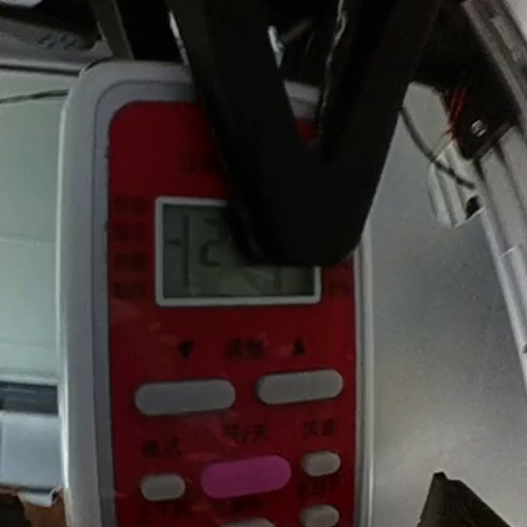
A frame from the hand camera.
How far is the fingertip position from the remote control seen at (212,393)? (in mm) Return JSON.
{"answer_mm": 35}
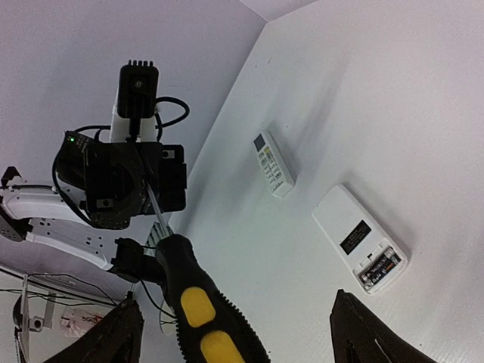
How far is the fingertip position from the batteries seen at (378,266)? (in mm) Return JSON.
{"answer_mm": 185}
